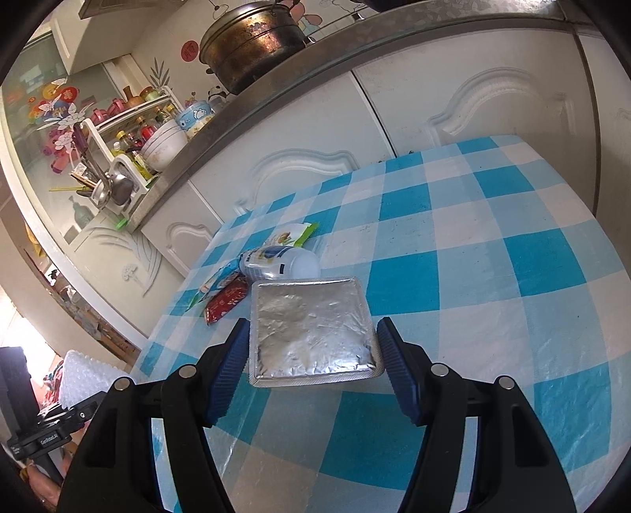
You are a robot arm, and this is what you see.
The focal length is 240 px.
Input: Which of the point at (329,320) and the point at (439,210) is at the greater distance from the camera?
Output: The point at (439,210).
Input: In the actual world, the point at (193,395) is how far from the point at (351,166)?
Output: ~0.384 meters.
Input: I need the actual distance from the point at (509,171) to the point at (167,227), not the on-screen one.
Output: ~0.803 meters.
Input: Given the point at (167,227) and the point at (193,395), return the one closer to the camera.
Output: The point at (193,395).
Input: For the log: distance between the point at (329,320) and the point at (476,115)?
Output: ~0.353 meters.
